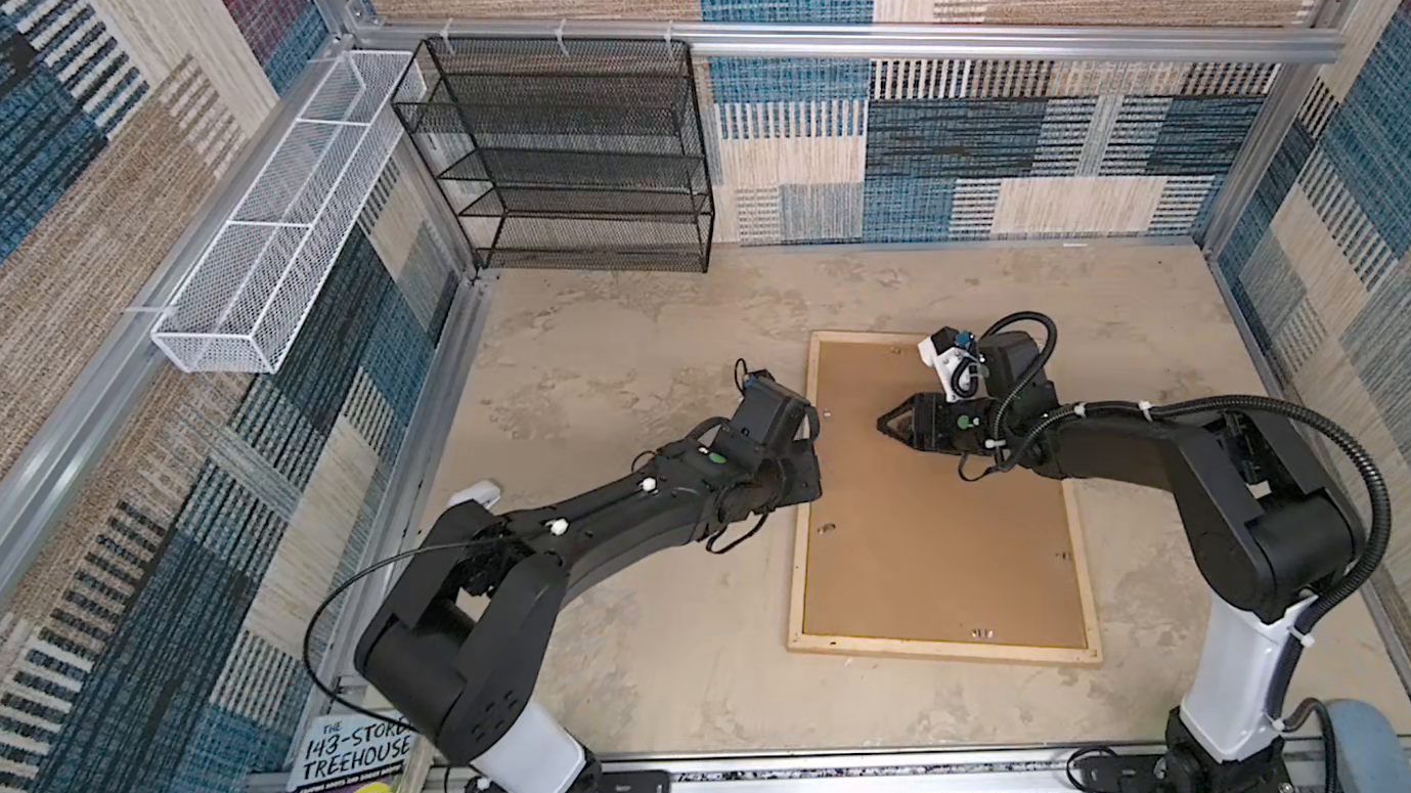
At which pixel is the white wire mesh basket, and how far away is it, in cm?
(244, 303), 71.4 cm
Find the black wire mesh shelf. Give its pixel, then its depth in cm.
(547, 153), 112.5 cm
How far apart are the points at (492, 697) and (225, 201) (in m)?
0.575
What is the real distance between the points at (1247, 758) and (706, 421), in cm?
54.2
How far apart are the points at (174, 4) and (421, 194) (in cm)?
43.5
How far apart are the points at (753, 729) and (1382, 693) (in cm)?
66.8
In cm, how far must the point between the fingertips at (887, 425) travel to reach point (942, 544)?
15.8
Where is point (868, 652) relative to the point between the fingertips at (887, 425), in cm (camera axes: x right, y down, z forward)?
-3.4, 22.9, -13.1
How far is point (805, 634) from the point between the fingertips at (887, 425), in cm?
26.8
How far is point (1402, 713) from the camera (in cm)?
80.6
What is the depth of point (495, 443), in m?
1.024
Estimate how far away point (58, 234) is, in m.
0.588
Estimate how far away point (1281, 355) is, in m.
1.107
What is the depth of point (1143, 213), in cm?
124.2
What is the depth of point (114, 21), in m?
0.637
